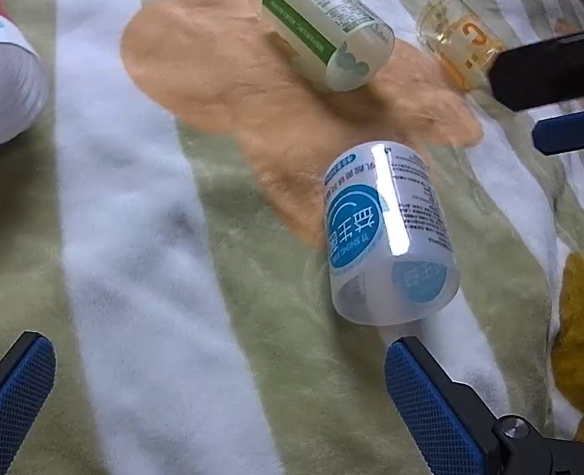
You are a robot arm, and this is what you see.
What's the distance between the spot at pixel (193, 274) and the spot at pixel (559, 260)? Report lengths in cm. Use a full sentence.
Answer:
As the crow flies, the spot at pixel (193, 274) to the spot at pixel (559, 260) is 27.4 cm.
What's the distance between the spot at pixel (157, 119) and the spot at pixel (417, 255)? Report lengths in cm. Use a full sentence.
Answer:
As the crow flies, the spot at pixel (157, 119) to the spot at pixel (417, 255) is 15.5 cm.
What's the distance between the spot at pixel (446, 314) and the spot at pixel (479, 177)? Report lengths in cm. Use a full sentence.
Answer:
As the crow flies, the spot at pixel (446, 314) to the spot at pixel (479, 177) is 12.0 cm.
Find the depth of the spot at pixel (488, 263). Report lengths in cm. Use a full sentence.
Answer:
The range from the camera to the spot at pixel (488, 263) is 25.2 cm.
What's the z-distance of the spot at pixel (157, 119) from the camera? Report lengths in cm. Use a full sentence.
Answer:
The range from the camera to the spot at pixel (157, 119) is 22.1 cm.
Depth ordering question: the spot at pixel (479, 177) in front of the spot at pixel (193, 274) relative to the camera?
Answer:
Nope
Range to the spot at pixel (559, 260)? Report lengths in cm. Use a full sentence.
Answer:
The range from the camera to the spot at pixel (559, 260) is 28.4 cm.
